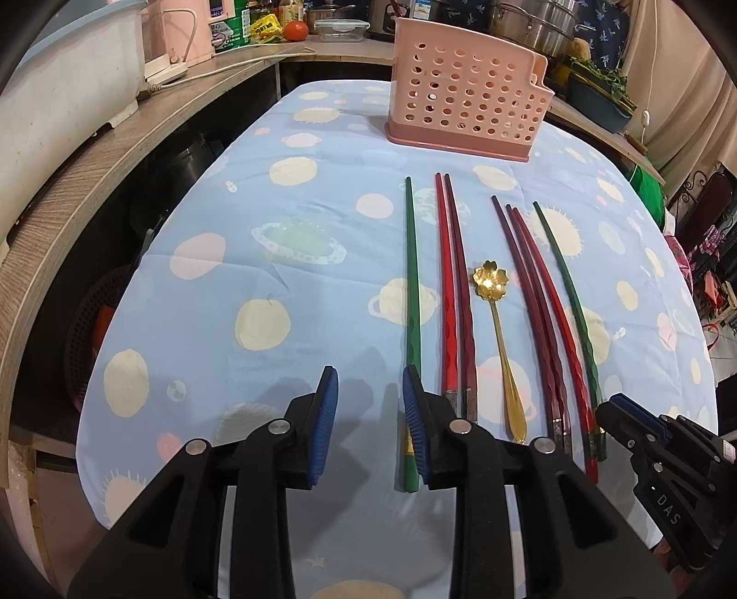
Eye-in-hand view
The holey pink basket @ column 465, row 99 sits 224 millimeters from the camera.
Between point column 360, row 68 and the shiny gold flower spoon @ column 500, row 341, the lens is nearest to the shiny gold flower spoon @ column 500, row 341.
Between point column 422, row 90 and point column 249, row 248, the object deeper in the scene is point column 422, row 90.
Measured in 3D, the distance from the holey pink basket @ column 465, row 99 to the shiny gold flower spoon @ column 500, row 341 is 238 millimeters.
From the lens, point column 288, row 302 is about 167 millimeters away.
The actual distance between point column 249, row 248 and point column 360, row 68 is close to 530 millimeters.
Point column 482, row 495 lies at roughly 49 millimeters from the camera.
